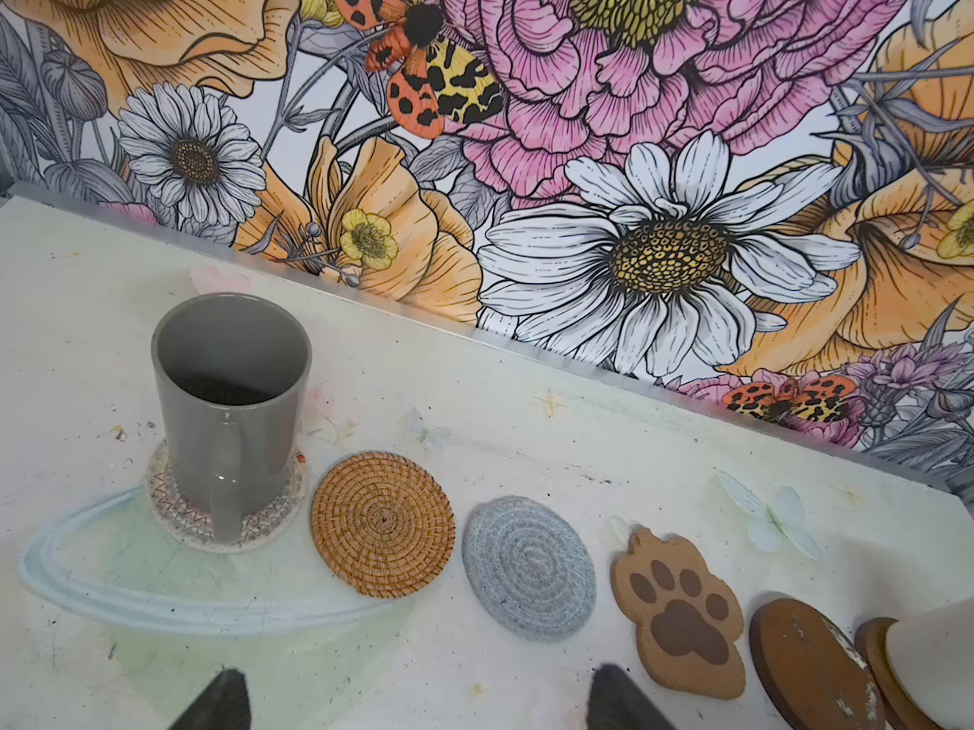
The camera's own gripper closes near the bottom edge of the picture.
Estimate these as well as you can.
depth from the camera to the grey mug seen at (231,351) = 303 mm
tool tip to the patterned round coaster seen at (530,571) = 301 mm
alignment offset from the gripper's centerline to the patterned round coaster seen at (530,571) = 86 mm to the right, then 180 mm down
